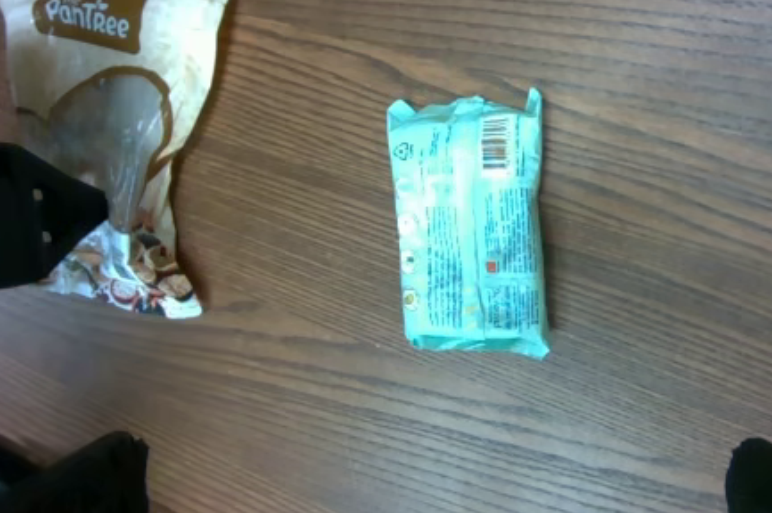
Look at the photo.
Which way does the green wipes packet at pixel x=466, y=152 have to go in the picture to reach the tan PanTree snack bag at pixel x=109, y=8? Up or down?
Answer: up
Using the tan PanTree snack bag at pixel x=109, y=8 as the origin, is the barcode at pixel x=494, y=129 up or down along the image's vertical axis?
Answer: down
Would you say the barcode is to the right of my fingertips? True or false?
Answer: true
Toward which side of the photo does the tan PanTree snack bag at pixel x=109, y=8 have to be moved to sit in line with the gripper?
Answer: right
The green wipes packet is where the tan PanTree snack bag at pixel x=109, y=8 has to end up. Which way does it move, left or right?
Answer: right
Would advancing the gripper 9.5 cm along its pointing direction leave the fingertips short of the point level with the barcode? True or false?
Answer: true
